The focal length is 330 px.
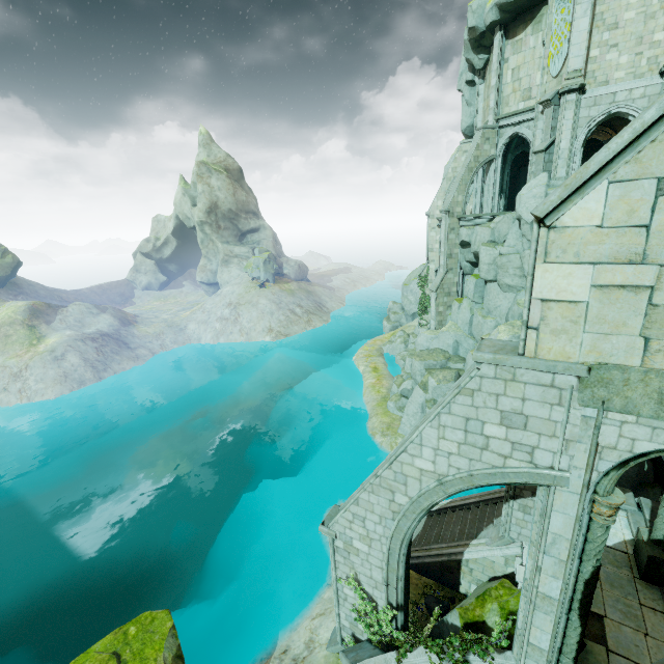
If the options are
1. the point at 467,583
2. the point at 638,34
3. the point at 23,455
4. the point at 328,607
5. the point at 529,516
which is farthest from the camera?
the point at 23,455

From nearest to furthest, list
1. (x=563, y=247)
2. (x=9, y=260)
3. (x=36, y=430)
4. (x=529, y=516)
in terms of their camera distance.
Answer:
(x=563, y=247) → (x=529, y=516) → (x=36, y=430) → (x=9, y=260)

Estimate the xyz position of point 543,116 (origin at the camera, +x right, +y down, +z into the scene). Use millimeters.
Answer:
(12689, -12938, 19953)

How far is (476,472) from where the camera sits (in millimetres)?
6500

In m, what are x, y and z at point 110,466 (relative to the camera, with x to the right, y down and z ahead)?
(-20.75, 12.58, 31.09)

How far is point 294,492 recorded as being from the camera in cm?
2030

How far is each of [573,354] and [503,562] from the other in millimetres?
9663

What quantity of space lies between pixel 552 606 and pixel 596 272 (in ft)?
21.7

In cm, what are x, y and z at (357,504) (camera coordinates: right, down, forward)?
(66, 447, 859)

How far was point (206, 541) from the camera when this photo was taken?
22703mm

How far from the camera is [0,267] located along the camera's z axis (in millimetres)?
50219

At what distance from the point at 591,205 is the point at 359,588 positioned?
415 inches

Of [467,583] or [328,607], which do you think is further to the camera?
[328,607]

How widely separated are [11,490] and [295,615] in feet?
90.8

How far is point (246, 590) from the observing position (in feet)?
52.0

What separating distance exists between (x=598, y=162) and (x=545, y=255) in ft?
4.19

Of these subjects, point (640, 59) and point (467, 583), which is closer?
point (467, 583)

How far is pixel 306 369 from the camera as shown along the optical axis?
148 feet

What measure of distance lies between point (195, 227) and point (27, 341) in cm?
3679

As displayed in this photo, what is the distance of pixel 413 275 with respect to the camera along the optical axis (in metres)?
44.7

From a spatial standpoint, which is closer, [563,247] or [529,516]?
[563,247]

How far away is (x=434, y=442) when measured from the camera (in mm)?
6879

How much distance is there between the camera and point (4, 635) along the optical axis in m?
19.3
